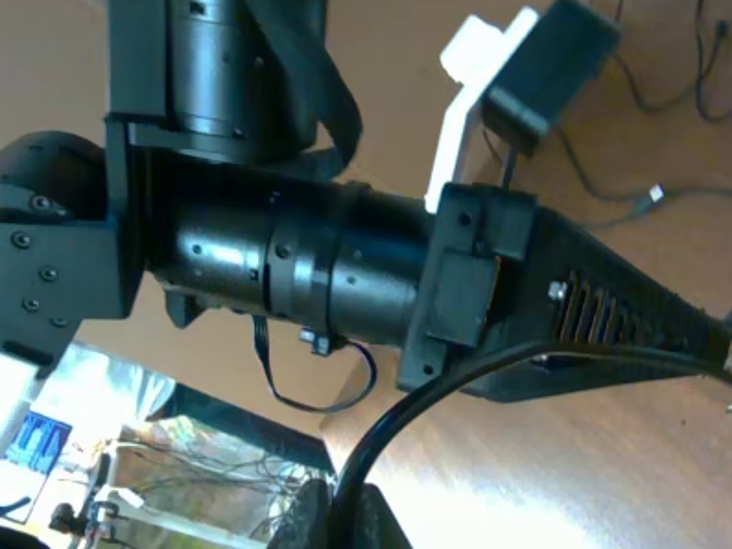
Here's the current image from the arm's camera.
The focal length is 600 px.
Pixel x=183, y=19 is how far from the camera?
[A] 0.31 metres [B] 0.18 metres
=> B
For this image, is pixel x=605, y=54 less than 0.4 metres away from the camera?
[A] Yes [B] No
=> A
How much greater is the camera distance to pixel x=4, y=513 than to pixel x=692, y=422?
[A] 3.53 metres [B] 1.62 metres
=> B
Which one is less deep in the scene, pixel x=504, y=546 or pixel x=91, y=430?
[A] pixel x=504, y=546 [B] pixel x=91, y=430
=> A
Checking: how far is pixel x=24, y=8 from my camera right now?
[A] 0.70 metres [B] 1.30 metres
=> A
